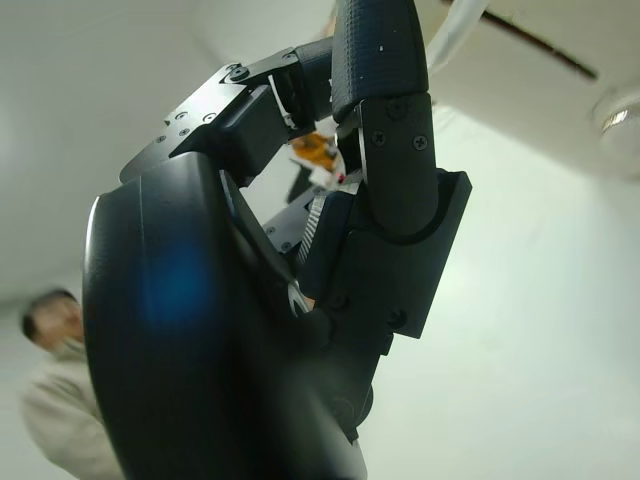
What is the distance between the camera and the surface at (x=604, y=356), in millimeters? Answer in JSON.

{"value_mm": 131}

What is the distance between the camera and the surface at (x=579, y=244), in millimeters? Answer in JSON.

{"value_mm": 167}

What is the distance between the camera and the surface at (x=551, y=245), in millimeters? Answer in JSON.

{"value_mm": 185}

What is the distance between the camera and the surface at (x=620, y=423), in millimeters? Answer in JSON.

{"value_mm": 113}

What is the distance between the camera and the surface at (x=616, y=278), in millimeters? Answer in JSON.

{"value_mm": 139}

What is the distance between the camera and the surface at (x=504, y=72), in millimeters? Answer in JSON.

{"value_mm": 123}

